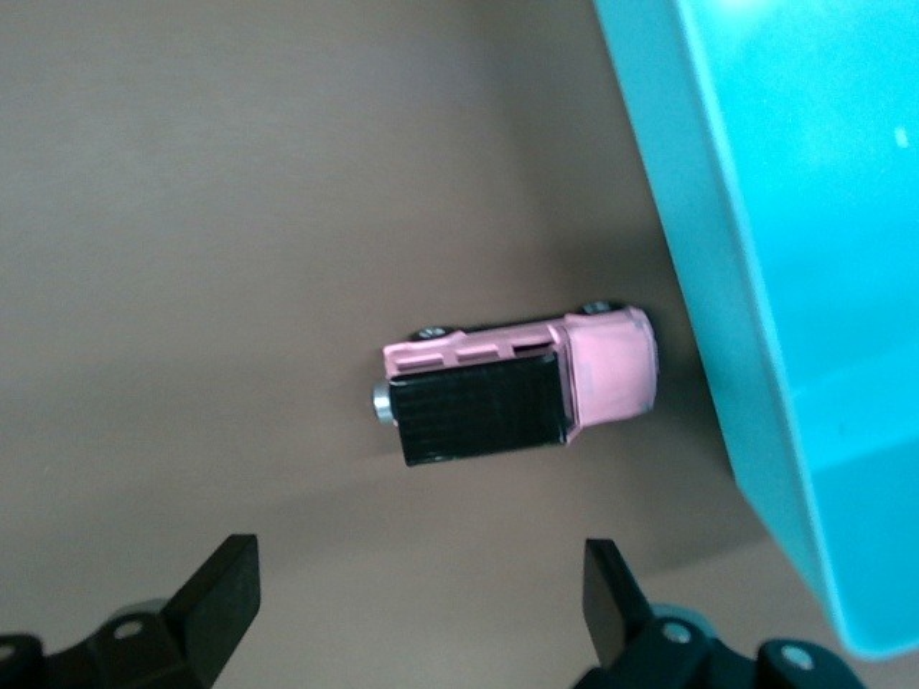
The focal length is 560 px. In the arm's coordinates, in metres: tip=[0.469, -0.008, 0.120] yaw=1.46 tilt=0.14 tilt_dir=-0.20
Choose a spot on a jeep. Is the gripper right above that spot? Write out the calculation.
Jeep: pixel (603, 366)
Spot straight below the gripper: (438, 436)
Gap right in the image ≈ 0.074 m
Gap up in the image ≈ 0.026 m
Image right, in the arm's axes = (cos(yaw), sin(yaw)) = (cos(1.46), sin(1.46)) = (0.111, 0.994)
Image up, in the arm's axes = (-sin(yaw), cos(yaw)) = (-0.994, 0.111)
Move = gap right × image right + gap up × image up = 0.074 × (0.111, 0.994) + 0.026 × (-0.994, 0.111) = (-0.018, 0.076) m
Goal = tip + move = (0.469, -0.008) + (-0.018, 0.076) = (0.451, 0.068) m
Length of the move = √((-0.018)² + 0.076²) = 0.078 m
Lined up (within 0.02 m)? 0.078 ≥ 0.02, so no
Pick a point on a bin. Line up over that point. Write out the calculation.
Bin: pixel (761, 216)
Spot straight below the gripper: (438, 436)
Gap right in the image ≈ 0.152 m
Gap up in the image ≈ 0.091 m
Image right, in the arm's axes = (cos(yaw), sin(yaw)) = (cos(1.46), sin(1.46)) = (0.111, 0.994)
Image up, in the arm's axes = (-sin(yaw), cos(yaw)) = (-0.994, 0.111)
Move = gap right × image right + gap up × image up = 0.152 × (0.111, 0.994) + 0.091 × (-0.994, 0.111) = (-0.074, 0.161) m
Goal = tip + move = (0.469, -0.008) + (-0.074, 0.161) = (0.395, 0.153) m
Length of the move = √((-0.074)² + 0.161²) = 0.177 m
Lined up to begin with (within 0.02 m)? 0.177 ≥ 0.02, so no
